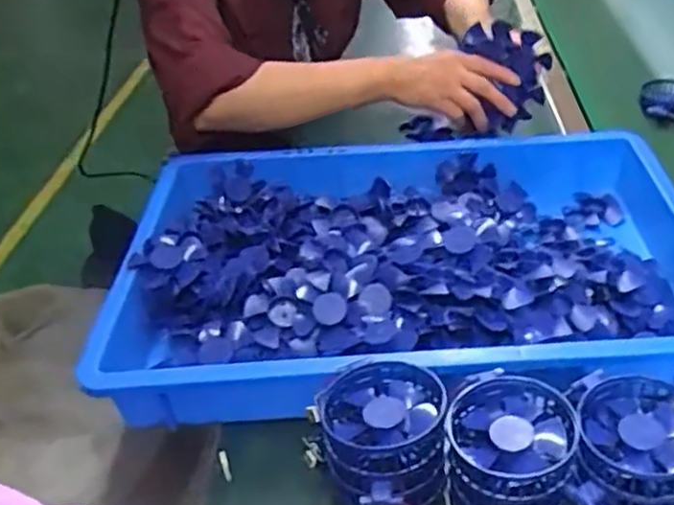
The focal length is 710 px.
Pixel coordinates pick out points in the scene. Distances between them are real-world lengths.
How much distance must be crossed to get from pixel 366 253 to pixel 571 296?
8.07 inches

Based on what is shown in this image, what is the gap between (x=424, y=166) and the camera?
0.83m

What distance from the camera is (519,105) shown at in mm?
839

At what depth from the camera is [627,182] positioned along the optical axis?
31.30 inches

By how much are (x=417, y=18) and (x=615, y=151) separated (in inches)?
20.71

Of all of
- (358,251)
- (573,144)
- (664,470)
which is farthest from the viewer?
(573,144)

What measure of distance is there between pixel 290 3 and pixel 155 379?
0.72 m

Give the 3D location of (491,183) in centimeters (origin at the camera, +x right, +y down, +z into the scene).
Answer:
(18.1, -8.1, 81.9)

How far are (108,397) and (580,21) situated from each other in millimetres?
1301

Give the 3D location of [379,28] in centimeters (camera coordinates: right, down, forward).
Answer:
(7.3, -37.9, 121.4)

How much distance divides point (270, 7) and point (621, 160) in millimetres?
612

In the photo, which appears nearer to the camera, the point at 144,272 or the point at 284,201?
the point at 144,272

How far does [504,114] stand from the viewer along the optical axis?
2.795ft

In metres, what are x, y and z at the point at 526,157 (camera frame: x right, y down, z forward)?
(0.223, -0.112, 0.821)

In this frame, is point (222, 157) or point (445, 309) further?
point (222, 157)

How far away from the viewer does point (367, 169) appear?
2.739 feet

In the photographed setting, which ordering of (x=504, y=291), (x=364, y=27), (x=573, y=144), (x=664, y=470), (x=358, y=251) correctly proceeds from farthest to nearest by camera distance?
1. (x=364, y=27)
2. (x=573, y=144)
3. (x=358, y=251)
4. (x=504, y=291)
5. (x=664, y=470)

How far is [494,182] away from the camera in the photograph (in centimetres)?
81.9

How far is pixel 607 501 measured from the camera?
1.500ft

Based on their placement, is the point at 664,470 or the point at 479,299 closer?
the point at 664,470

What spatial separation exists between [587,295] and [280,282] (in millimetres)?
286

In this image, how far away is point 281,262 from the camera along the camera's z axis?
71.7 cm

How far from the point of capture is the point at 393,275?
662mm
